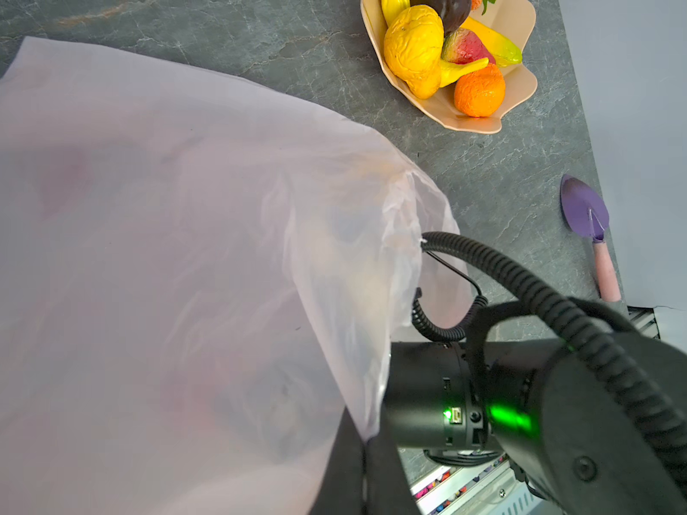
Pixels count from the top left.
In the real scene, point (115, 323) and point (213, 473) are separated by 14.7cm, point to point.
The actual distance between point (620, 234) and point (409, 373) is close to 62.8cm.
The distance between the camera and point (115, 323) comes out to 25.1cm.
The camera sees point (409, 373) at a depth of 15.0cm.
Point (620, 234) sits 52.8cm from the camera.
In this image, the depth of point (552, 74) is roughly 48.5cm.
